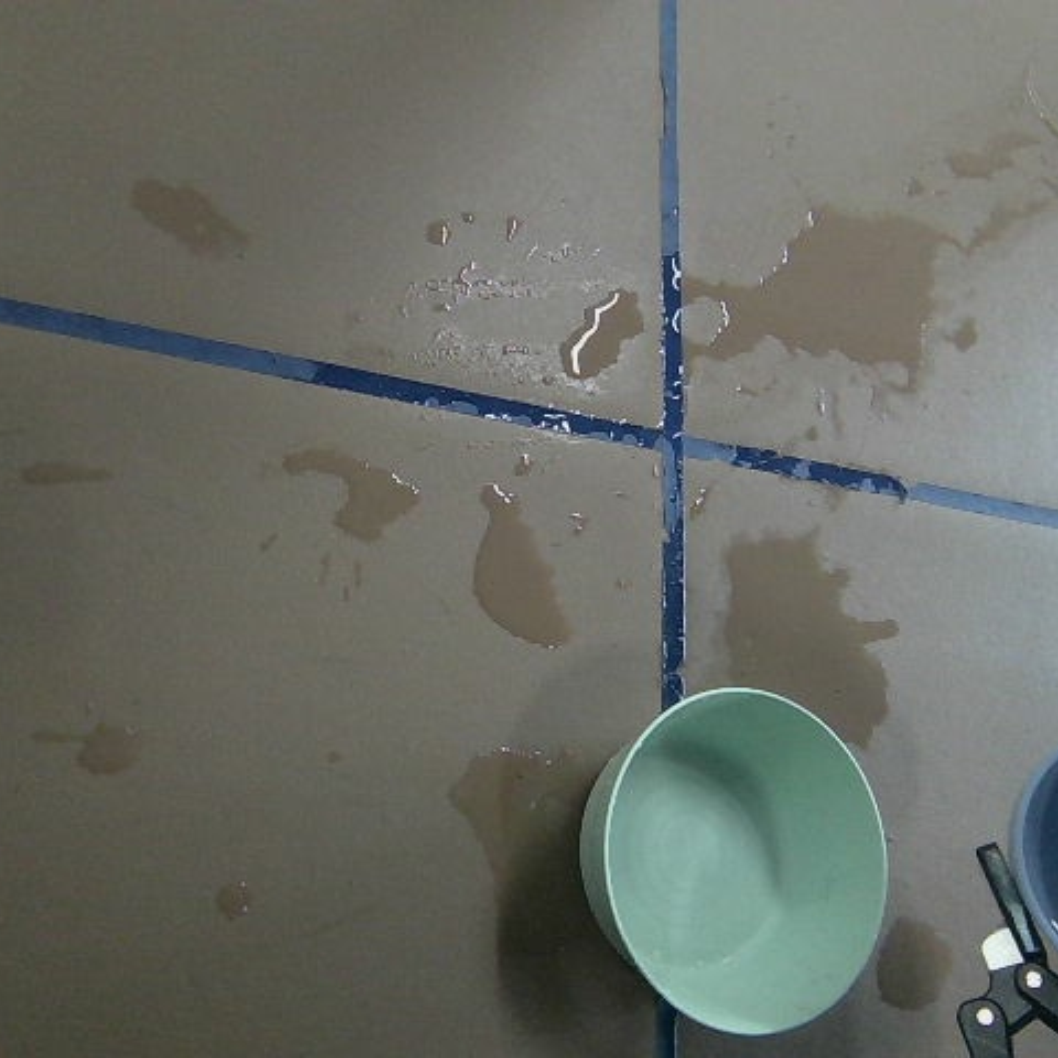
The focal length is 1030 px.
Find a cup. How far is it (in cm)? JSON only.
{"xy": [730, 825], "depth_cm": 41.5}
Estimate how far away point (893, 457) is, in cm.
50.1
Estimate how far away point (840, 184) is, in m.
0.536
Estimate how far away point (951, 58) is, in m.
0.595
